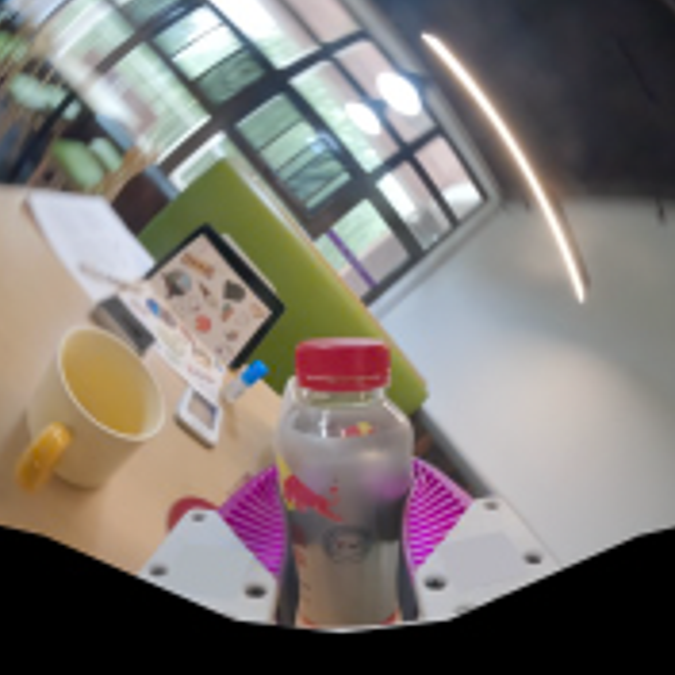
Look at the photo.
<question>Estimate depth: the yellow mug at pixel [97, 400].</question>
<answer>approximately 21.6 cm</answer>
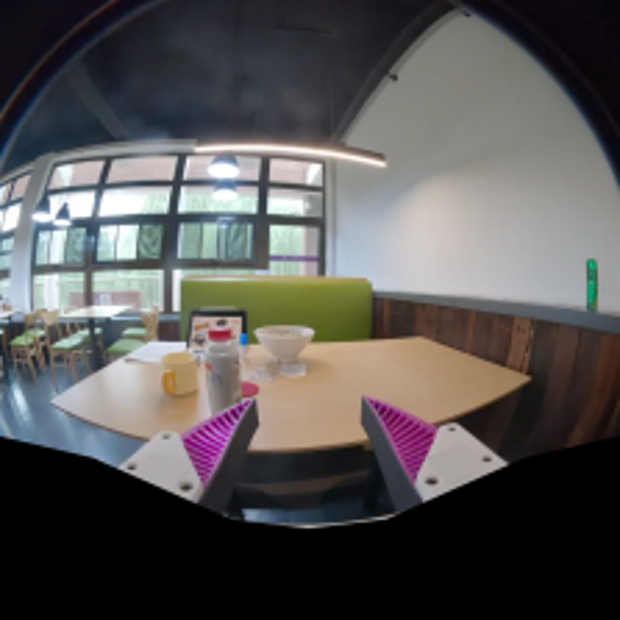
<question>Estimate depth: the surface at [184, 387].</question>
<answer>approximately 48.1 cm</answer>
